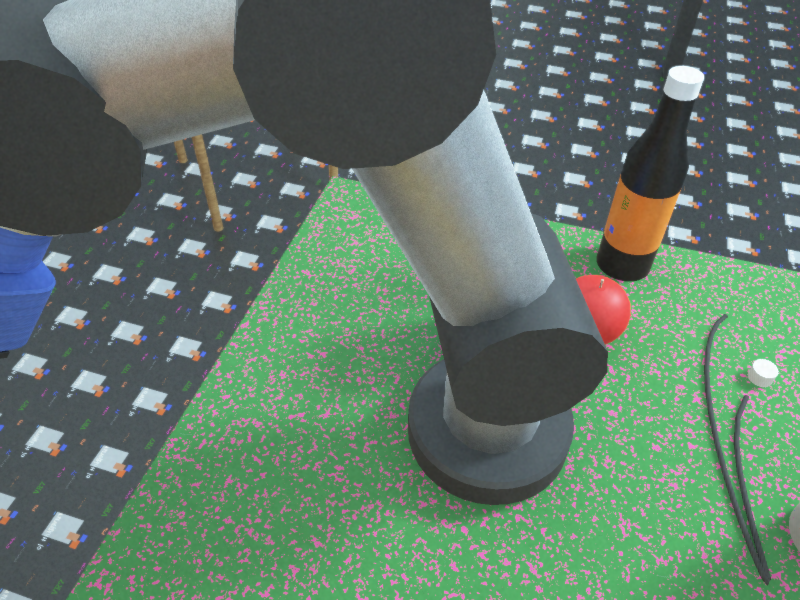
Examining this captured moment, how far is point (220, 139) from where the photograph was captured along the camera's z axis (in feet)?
7.922

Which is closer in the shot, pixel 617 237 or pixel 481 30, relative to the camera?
pixel 481 30

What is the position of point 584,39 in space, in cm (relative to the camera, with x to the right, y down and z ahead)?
(77.0, -108.7, 293.2)

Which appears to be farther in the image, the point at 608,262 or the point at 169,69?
the point at 608,262

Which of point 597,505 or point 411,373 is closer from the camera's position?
point 597,505

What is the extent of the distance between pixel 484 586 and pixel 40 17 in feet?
1.573

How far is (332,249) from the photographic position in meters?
0.802

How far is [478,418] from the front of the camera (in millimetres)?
506

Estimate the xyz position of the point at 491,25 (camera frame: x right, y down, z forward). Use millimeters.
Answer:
(38, -113, 289)

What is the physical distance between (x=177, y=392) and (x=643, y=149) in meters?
1.332

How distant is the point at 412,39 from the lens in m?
0.288

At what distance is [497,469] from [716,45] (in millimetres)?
2895

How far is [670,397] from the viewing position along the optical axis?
0.666 m

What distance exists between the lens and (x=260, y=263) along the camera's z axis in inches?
78.76

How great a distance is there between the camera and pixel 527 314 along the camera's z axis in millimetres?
450

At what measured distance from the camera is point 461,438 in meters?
0.587

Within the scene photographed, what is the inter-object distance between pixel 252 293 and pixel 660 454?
1451 mm
